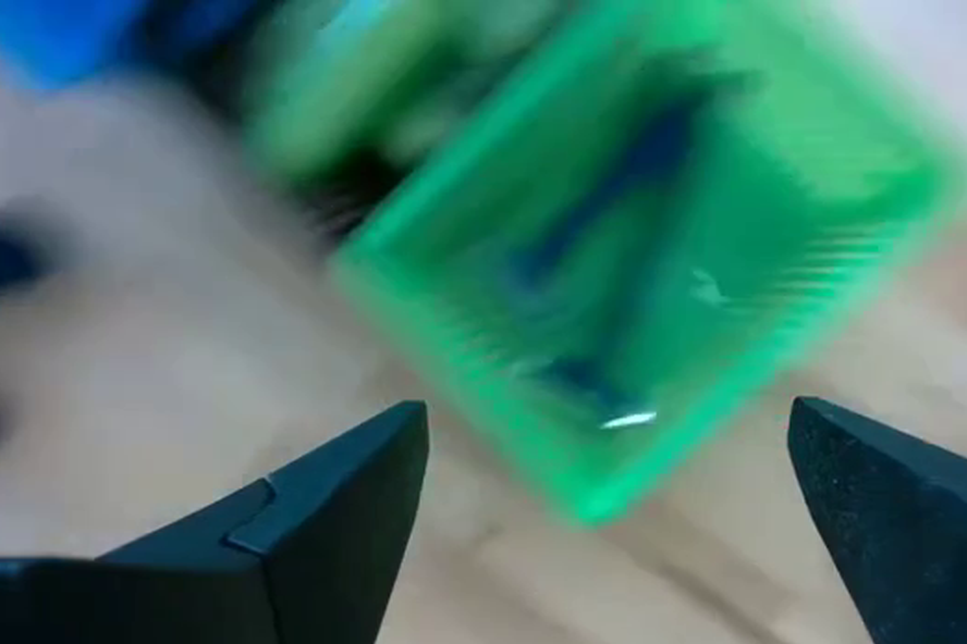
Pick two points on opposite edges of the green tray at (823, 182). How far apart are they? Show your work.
Actual size ≈ 12.2 cm
Edges: (511, 80), (786, 364)
Size in the image = sqrt((786 - 511)^2 + (364 - 80)^2) = 395 px
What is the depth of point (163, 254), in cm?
25.0
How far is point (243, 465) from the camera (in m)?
0.246
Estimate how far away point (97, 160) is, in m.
0.253
